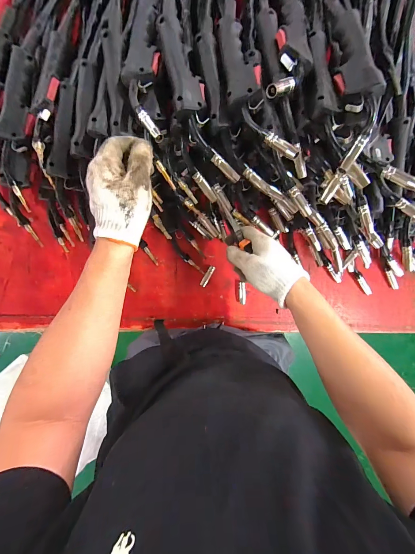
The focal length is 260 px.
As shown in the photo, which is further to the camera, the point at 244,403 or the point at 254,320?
the point at 254,320

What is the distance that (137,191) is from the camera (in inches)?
12.53

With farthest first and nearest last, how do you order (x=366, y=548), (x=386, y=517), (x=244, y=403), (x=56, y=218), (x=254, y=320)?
(x=254, y=320) > (x=56, y=218) > (x=244, y=403) > (x=386, y=517) > (x=366, y=548)

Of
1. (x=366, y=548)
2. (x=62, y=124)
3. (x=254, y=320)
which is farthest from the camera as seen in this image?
(x=254, y=320)

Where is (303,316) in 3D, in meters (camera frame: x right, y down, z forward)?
(0.133, 0.054, 0.359)

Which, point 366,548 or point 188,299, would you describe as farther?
point 188,299

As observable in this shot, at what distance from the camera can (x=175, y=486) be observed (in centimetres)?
21.6

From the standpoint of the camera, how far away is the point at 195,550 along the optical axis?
0.578 ft

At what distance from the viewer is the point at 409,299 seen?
0.67 m

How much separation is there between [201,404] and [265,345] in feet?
1.08

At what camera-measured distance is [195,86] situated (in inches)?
15.83

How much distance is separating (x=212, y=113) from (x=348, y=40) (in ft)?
0.76

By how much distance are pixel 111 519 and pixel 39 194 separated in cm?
57.9

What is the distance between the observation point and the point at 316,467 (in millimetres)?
250

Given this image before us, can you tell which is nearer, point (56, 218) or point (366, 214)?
point (366, 214)

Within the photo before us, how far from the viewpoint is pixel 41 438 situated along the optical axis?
26.6cm

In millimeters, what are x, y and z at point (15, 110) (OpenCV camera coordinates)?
(-337, -293, 455)

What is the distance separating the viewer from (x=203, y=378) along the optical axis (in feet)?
1.16

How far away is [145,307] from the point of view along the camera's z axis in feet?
1.99

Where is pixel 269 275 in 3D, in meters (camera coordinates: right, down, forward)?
(0.088, -0.002, 0.370)

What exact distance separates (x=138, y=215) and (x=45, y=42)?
1.449ft

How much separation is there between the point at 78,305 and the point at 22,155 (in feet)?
1.23

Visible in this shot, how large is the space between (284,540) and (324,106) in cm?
49.3
